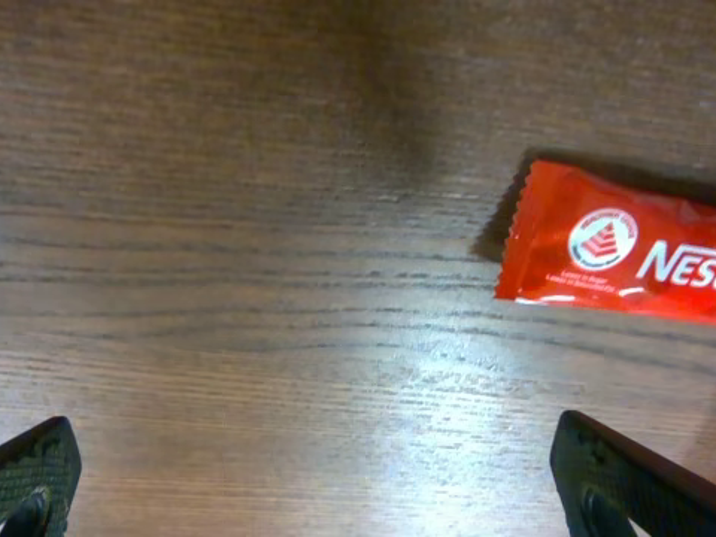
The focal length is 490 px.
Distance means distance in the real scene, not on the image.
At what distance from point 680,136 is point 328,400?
0.111m

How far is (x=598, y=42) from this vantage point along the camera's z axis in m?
0.104

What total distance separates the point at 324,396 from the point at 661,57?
0.116m

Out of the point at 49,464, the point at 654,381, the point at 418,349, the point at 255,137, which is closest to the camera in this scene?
the point at 49,464

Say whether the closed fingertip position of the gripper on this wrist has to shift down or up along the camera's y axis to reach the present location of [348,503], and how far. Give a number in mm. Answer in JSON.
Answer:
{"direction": "down", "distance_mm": 48}

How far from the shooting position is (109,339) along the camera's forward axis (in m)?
0.121

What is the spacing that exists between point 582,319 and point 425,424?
0.055m

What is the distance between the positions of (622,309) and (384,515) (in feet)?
0.353

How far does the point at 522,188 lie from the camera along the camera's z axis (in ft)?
0.379

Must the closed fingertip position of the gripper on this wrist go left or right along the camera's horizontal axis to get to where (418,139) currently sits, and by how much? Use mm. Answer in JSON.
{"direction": "right", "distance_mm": 22}

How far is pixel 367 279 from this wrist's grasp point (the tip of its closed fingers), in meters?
0.044

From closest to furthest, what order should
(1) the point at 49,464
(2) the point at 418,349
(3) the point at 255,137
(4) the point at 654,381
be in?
1. (1) the point at 49,464
2. (3) the point at 255,137
3. (2) the point at 418,349
4. (4) the point at 654,381

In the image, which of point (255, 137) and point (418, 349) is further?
point (418, 349)

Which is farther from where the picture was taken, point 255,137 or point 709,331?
point 709,331

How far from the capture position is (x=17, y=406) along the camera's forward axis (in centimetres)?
12.7

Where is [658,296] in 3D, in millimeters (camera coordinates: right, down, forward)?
(74, 7, 126)

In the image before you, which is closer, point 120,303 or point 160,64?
point 160,64

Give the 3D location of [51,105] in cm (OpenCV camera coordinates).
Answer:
(-6.2, -3.3, 9.2)

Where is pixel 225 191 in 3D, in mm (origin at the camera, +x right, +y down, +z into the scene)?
(-30, -17, 107)

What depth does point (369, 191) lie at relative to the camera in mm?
112

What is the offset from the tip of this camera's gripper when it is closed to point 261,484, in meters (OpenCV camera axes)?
(-0.023, 0.037, 0.062)

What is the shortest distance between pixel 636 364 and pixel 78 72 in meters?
0.167

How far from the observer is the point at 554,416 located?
160 mm

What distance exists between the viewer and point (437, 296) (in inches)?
5.10

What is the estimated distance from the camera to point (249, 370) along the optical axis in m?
0.133

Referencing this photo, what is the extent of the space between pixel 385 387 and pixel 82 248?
8.9 cm

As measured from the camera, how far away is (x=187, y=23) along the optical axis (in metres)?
0.090
